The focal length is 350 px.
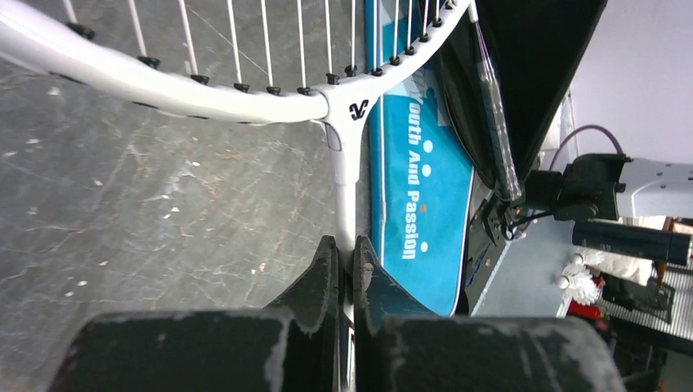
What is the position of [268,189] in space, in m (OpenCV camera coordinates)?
(-0.063, -0.006, 0.265)

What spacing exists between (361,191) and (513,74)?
0.602 feet

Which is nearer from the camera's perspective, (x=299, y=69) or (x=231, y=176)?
(x=231, y=176)

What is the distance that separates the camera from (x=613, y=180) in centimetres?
43.9

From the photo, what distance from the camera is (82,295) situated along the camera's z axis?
7.57 inches

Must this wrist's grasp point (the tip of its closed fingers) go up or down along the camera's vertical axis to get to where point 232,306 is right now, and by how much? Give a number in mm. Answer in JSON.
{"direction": "down", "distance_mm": 61}

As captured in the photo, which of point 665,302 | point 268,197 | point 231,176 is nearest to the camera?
point 231,176

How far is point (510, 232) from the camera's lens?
0.531 meters

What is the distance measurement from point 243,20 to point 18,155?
0.485ft

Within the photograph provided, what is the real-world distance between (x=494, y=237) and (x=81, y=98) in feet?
1.680

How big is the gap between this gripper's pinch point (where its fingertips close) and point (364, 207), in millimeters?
188

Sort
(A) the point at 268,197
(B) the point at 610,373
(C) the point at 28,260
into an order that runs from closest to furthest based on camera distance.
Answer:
(B) the point at 610,373 → (C) the point at 28,260 → (A) the point at 268,197

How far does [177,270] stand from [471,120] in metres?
0.296

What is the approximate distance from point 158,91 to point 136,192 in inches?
6.45

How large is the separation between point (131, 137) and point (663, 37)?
77.3cm

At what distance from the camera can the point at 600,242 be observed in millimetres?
804

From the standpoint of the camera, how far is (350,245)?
12.1 centimetres

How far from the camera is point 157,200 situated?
21.3 cm

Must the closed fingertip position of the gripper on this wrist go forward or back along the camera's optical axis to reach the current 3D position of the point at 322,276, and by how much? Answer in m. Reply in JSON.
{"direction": "back", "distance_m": 0.053}

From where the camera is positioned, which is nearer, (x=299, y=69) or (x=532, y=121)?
(x=299, y=69)

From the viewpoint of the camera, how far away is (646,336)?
3.353 meters

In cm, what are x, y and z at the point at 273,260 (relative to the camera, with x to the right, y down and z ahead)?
(-6.1, 4.9, 27.5)

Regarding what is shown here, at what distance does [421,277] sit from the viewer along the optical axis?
0.363 m

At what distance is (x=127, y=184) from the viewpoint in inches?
7.90

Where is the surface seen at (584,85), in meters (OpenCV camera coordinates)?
(0.464, -0.224, 0.698)

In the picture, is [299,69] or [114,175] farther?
[299,69]

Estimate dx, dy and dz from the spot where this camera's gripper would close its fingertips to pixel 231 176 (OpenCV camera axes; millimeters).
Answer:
(-81, -33, 94)
